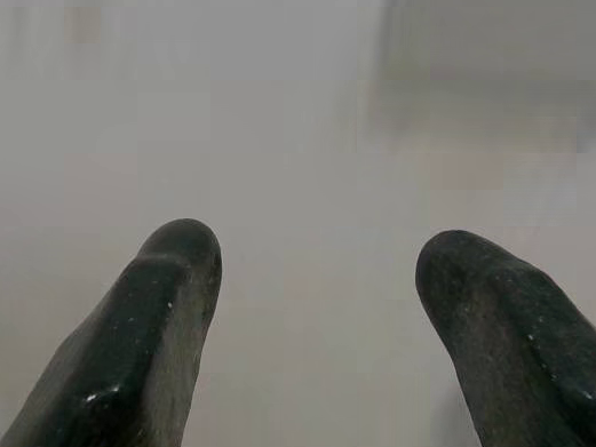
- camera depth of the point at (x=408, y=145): 223 mm
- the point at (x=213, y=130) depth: 240 mm
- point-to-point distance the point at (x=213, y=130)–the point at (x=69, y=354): 191 mm
